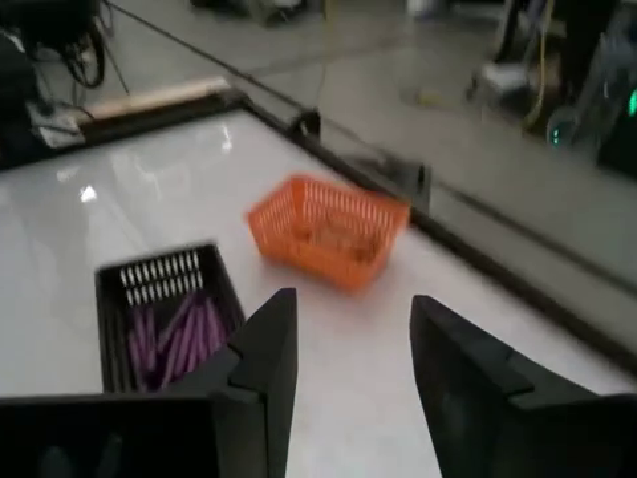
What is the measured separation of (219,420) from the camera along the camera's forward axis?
0.04m

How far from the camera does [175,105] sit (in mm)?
799

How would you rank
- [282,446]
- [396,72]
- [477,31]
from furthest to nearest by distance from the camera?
[477,31] > [396,72] > [282,446]

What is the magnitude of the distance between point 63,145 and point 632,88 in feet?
8.78

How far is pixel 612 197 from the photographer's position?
2.15 meters

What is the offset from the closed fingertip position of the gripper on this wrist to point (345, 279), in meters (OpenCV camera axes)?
(0.019, 0.024, 0.346)

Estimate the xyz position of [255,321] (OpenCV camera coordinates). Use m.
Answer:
(-0.013, 0.017, 0.086)

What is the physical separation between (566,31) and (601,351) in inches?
112.52

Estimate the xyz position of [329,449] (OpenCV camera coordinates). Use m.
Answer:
(0.009, 0.163, 0.330)

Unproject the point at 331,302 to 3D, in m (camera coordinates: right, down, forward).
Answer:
(0.013, 0.067, 0.453)

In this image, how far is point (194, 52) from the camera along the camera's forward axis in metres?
3.69

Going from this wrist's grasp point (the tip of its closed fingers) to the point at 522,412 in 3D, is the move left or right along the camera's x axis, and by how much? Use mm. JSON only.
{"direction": "right", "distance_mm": 17}

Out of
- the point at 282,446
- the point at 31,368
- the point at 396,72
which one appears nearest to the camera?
the point at 282,446

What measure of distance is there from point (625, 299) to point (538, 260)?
0.32m

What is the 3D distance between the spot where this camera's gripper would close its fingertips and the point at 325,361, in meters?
0.30

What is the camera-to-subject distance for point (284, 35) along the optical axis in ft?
13.68

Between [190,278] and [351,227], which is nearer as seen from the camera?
[190,278]

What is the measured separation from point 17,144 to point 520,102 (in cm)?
319.1

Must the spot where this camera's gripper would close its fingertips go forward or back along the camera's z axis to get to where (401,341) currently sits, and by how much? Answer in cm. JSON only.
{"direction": "forward", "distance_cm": 30.6}

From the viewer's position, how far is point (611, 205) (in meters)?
2.09

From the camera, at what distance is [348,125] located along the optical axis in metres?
2.77

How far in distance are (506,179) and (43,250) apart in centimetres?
222.7

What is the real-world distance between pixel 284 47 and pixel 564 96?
238.2 cm

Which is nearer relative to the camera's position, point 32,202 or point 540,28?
point 32,202

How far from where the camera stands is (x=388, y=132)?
2703 millimetres

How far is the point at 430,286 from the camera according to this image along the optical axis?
0.48 m

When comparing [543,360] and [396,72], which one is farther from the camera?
[396,72]
